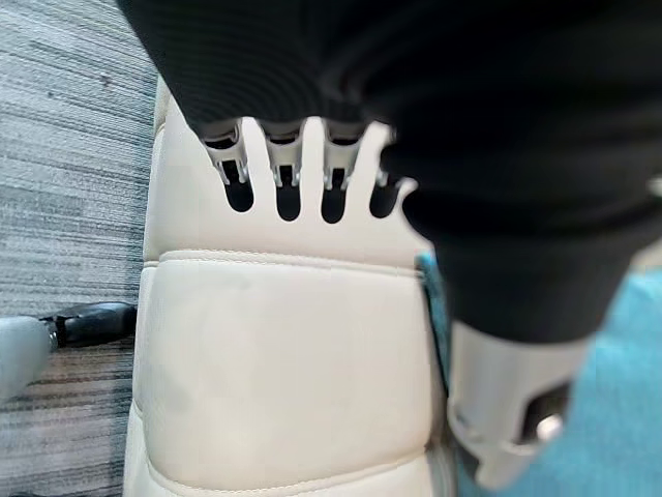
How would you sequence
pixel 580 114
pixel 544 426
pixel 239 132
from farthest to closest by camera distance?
pixel 239 132 > pixel 544 426 > pixel 580 114

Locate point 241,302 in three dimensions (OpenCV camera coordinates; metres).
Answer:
(-0.065, 0.024, 0.219)

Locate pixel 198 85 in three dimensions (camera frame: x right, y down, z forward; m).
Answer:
(-0.033, -0.042, 0.076)

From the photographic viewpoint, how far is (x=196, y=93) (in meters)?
0.079

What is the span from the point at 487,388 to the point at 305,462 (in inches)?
7.86

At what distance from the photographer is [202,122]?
3.65 inches

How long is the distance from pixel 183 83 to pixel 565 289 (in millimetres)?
89

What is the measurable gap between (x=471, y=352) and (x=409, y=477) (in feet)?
0.841

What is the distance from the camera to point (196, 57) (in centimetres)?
6.7

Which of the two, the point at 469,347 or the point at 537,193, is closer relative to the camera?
the point at 537,193

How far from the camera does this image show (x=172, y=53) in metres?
0.067

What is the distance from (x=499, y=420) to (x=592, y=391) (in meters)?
0.259

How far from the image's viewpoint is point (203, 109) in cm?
8.5

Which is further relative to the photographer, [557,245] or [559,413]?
[559,413]

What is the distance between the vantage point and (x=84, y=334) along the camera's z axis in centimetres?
46.1

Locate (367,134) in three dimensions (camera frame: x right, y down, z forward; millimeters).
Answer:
(23, -103, 250)

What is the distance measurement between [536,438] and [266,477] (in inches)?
7.98

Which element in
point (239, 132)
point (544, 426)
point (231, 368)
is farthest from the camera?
point (231, 368)

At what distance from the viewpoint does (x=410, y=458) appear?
0.886 ft

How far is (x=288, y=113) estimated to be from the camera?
3.23 inches

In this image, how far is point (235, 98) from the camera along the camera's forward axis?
0.079 meters

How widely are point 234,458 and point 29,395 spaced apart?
17.71 inches
